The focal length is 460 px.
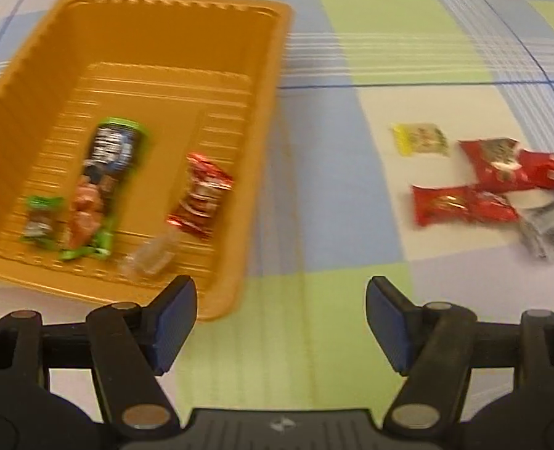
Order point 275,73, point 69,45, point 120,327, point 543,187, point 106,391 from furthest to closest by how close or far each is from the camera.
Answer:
1. point 69,45
2. point 543,187
3. point 275,73
4. point 120,327
5. point 106,391

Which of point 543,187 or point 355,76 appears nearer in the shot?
point 543,187

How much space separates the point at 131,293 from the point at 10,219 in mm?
160

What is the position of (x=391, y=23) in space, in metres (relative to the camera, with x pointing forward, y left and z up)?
(0.447, -0.123, 0.213)

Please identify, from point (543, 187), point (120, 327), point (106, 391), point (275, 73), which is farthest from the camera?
point (543, 187)

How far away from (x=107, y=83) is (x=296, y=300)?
0.842 feet

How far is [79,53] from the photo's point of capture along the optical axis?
0.373 m

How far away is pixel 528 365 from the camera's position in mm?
71

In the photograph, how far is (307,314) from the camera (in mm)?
279

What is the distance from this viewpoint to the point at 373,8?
0.461 m

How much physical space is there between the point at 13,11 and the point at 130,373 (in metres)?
0.559

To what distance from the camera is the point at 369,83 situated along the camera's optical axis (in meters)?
0.394

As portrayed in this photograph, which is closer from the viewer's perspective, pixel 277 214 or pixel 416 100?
pixel 277 214

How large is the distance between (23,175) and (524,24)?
563mm

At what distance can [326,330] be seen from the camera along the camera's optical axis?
0.898ft

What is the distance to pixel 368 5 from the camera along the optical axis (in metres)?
0.463

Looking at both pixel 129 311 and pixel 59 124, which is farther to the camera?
pixel 59 124

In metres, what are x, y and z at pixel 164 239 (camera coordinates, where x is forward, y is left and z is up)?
(0.287, 0.071, -0.010)

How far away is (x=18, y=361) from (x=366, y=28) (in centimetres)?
45.3

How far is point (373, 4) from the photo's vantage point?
1.526 ft

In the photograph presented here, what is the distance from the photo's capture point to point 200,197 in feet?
0.955

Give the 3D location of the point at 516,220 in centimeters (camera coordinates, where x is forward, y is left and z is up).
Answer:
(30.4, -17.4, 0.0)

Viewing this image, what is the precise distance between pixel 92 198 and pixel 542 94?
1.389 ft
